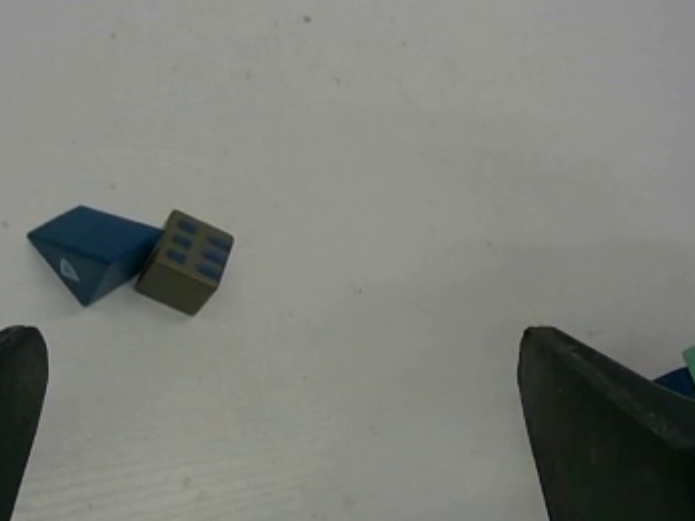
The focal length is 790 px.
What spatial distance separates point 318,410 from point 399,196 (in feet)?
0.472

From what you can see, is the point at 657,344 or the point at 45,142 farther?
the point at 657,344

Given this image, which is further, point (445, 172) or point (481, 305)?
point (445, 172)

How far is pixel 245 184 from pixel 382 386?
0.397 ft

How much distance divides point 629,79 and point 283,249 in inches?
15.22

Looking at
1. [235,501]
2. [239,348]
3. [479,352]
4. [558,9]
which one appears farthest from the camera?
[558,9]

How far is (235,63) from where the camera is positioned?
43.2cm

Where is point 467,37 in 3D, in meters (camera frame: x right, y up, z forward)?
(0.084, 0.157, 0.555)

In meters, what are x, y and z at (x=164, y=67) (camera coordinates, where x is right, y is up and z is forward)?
(-0.095, 0.100, 0.406)

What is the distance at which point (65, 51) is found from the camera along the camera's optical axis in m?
0.380

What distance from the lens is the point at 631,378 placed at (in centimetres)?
11.2

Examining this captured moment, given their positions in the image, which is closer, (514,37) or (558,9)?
(514,37)

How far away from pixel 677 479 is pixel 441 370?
0.321 m

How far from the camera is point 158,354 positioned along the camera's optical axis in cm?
33.1

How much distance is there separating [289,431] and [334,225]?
0.383ft

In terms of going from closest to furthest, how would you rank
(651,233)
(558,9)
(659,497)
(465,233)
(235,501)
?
(659,497) → (235,501) → (465,233) → (651,233) → (558,9)

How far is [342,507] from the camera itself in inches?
13.36

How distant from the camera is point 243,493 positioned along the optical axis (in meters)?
0.320

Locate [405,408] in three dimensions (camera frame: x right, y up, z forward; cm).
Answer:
(2.7, -7.1, 38.2)

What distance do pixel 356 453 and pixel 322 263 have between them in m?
0.096

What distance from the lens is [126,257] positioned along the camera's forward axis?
0.304 m

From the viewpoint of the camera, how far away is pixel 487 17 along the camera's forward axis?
580 mm

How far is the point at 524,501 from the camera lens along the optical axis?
395 millimetres
